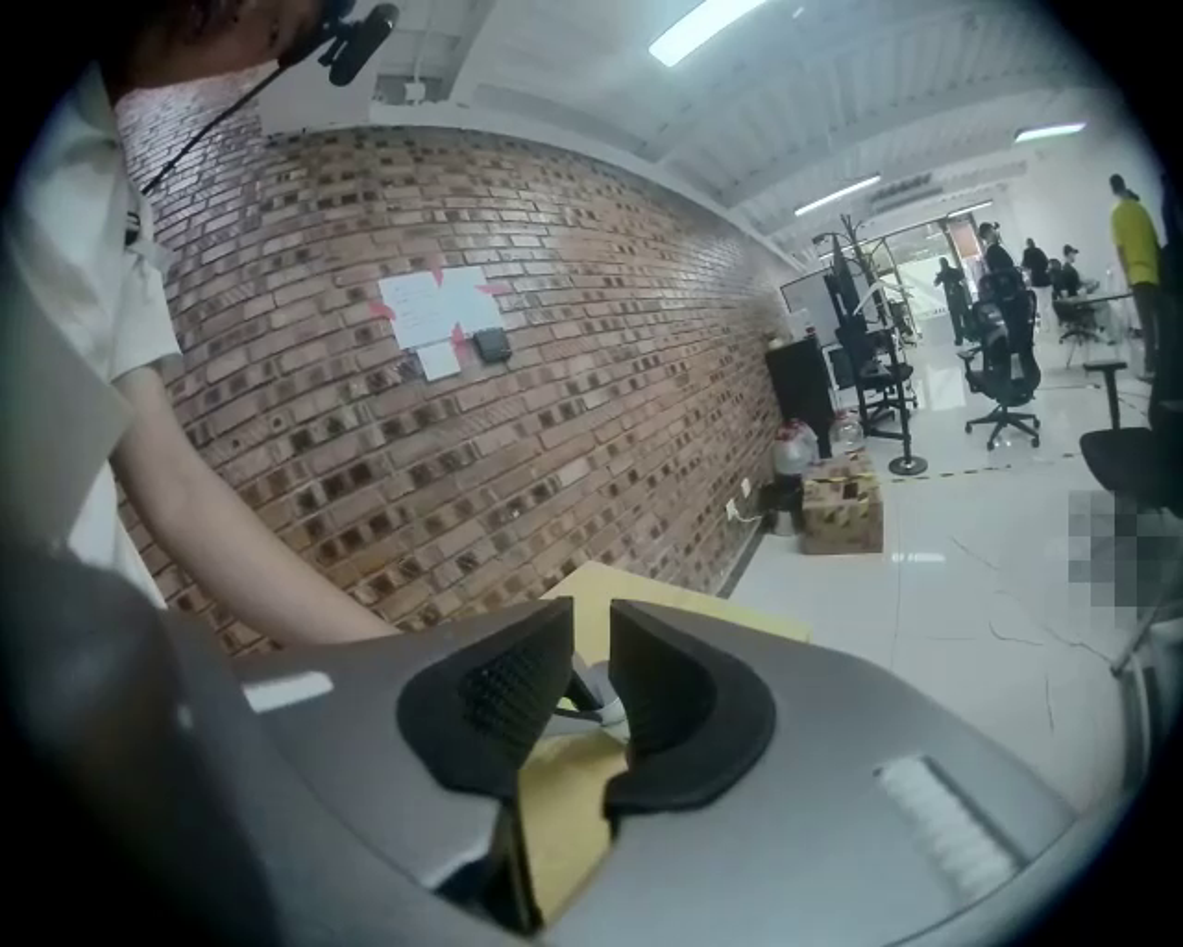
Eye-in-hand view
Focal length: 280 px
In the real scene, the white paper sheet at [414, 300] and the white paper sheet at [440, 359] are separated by 7.2 inches, point to point.
